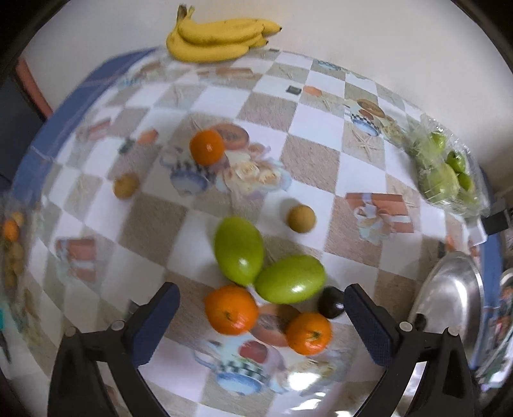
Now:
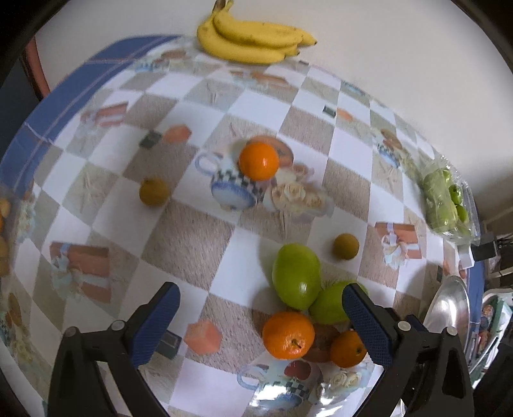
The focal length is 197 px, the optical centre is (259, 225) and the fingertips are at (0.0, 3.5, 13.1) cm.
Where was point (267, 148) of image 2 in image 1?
[212, 134]
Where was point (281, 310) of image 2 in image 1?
[224, 285]
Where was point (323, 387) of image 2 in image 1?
[287, 375]
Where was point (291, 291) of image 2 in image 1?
[232, 266]
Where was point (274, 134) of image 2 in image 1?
[231, 121]
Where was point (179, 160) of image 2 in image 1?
[147, 159]
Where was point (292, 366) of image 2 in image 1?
[246, 346]
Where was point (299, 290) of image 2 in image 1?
[240, 265]
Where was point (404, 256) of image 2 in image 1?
[389, 230]
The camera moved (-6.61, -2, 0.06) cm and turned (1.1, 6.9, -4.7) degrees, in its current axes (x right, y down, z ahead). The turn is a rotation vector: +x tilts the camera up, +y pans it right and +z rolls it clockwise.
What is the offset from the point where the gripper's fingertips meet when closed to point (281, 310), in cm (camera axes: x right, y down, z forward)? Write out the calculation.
In image 1: (224, 285)
Lens distortion: small
Corrected for the turn = (224, 285) rotated by (-1.1, -6.9, 4.7) degrees = (193, 287)
Shift in x = 193 - 281 = -88 px
Pixels from centre = 193 - 259 = -66 px
Depth = (focal length × move right - pixels from centre × move ahead) / shift = (197 × (-6.61) - (-66) × 0.06) / (-88) = (-1302.17 - (-3.96)) / (-88) = -1298.21 / (-88) = 14.8 cm
Right of the camera ≈ 1.7 cm
Down from the camera ≈ 6.9 cm
From the fingertips = (right, down, depth) - fingertips = (1.7, 6.9, 14.8) - (0.0, 3.5, 13.1) = (1.7, 3.4, 1.7) cm
Between the fingers? no
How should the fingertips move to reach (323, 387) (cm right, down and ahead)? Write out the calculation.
In image 1: (287, 375)
Lens distortion: too large to triangulate
Depth ≈ 13.8 cm
Right of the camera ≈ 6.3 cm
Down from the camera ≈ 16.1 cm
From the fingertips = (right, down, depth) - fingertips = (6.3, 16.1, 13.8) - (0.0, 3.5, 13.1) = (6.3, 12.6, 0.7) cm
Between the fingers? no
